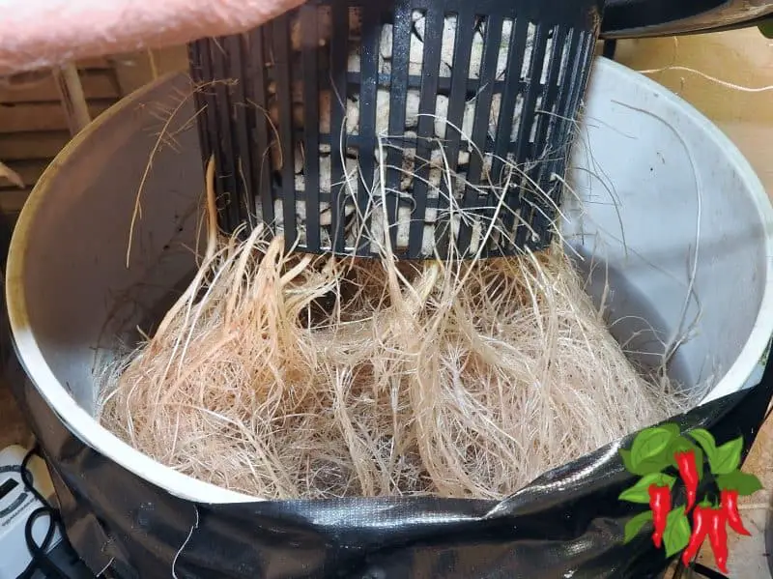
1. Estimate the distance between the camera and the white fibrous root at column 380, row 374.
From where the picture was taken, the white fibrous root at column 380, row 374 is about 400 mm away.
